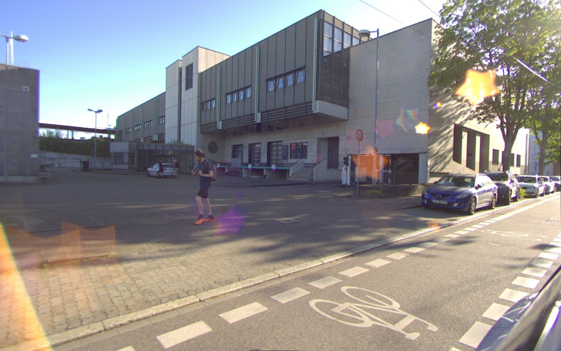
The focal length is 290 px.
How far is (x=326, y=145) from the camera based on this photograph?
29197mm

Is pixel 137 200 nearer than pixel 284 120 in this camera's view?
Yes

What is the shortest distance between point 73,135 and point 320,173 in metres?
77.4

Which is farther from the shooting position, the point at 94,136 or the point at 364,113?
the point at 94,136

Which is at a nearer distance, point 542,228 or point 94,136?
point 542,228

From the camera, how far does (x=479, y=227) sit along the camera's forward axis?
818cm

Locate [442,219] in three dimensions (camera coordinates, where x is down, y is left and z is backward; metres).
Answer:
(1.45, -5.22, -9.15)

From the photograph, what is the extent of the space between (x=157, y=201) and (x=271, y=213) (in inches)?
185

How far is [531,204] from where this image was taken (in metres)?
14.0

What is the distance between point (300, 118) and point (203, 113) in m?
14.9

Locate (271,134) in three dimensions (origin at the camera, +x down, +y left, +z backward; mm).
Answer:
(-4154, 668, -33661)

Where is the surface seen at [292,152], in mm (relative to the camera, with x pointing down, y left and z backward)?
(-2042, -1698, -31134)

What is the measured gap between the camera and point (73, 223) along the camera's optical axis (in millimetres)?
6236

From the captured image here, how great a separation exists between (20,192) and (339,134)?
21950 millimetres

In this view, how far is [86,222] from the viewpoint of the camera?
6393mm

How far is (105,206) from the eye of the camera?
29.4 feet

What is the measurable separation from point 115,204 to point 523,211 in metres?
15.2

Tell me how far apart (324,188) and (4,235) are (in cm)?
1440

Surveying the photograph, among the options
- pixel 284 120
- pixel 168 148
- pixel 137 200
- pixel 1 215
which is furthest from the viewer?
pixel 168 148

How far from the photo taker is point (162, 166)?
28.3m

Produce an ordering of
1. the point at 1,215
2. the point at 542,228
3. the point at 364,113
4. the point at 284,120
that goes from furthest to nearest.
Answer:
1. the point at 284,120
2. the point at 364,113
3. the point at 542,228
4. the point at 1,215

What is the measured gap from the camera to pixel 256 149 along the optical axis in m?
36.8

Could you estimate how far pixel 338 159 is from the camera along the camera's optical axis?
25.8 m
